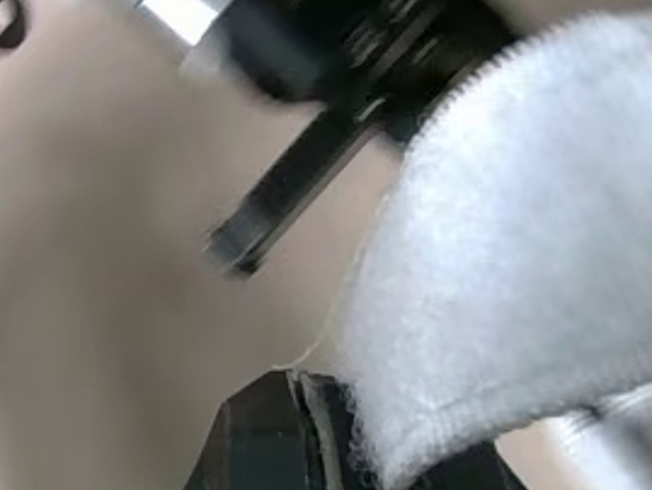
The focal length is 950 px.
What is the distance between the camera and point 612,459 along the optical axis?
178 millimetres

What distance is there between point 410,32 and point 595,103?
0.317ft

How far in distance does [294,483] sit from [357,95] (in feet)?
0.364

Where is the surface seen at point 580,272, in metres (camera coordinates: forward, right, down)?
(0.063, 0.016, 0.002)

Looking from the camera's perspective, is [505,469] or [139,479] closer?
[505,469]

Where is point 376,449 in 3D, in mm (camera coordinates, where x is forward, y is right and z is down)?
(68, 4, 15)

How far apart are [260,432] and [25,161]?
11.17 inches

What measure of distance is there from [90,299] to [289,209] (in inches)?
4.86

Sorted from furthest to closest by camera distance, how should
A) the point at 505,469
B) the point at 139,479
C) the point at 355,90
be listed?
the point at 139,479, the point at 355,90, the point at 505,469

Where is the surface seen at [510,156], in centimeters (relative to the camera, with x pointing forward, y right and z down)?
(6.5, 1.2, -0.6)

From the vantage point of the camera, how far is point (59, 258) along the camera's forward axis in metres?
0.301

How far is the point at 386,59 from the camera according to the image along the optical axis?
0.161m

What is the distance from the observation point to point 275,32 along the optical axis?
0.155m

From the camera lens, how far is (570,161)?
0.064 metres

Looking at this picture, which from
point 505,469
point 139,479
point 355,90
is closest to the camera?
point 505,469

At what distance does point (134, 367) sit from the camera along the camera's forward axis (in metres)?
0.265

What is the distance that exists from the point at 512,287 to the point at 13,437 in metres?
0.251

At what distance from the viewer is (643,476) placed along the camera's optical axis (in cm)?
17.4

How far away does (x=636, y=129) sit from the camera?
0.065 meters

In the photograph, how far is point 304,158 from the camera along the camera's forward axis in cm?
18.0

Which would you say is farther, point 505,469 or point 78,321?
point 78,321
